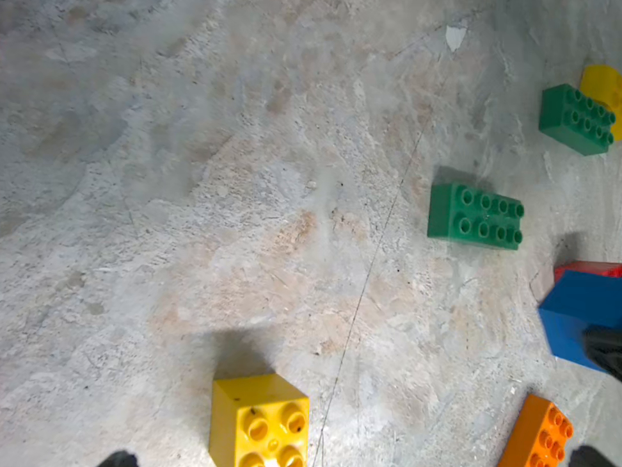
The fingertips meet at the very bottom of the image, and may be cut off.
Ignoring left-right and up-down, how far ahead of the fingers along the approach axis is the yellow square brick @ <261, 431>?
Answer: Around 54 mm
how much do we shift the wrist sideways to center the fingers on the yellow square brick @ <261, 431>
Answer: 36 mm left
